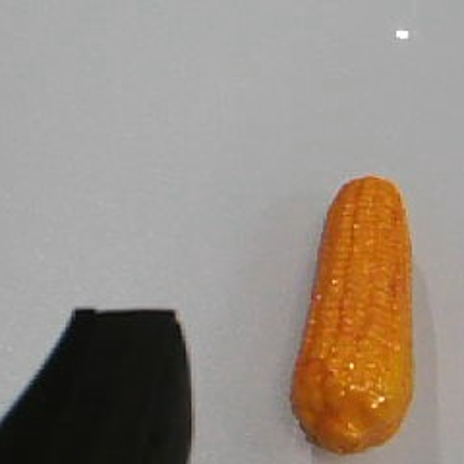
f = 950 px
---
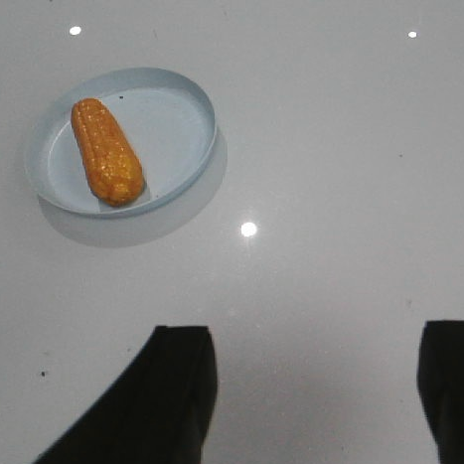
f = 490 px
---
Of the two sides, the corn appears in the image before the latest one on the right.
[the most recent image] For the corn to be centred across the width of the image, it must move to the right.
